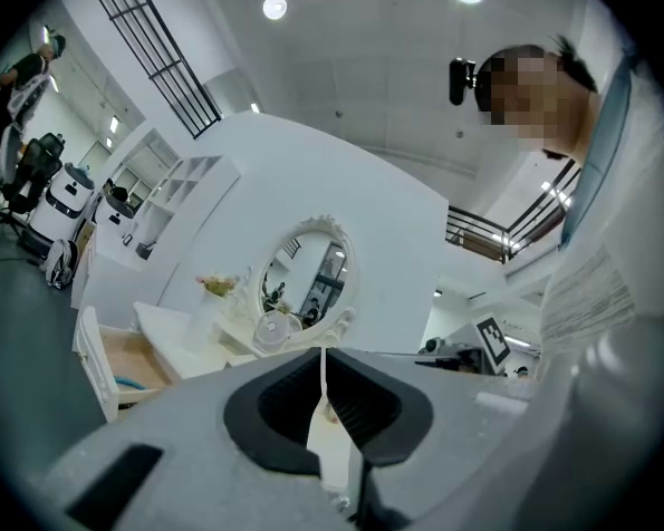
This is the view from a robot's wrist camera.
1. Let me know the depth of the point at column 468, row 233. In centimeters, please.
Approximately 273.2 cm.
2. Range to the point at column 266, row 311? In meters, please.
It's about 0.846 m away.
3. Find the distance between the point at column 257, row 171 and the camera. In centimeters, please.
Around 132.3 cm.
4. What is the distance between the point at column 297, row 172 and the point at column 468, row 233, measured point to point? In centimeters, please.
Somewhere around 325.5 cm.
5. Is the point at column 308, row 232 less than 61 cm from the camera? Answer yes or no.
no
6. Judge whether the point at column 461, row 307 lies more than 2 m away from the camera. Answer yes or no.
yes
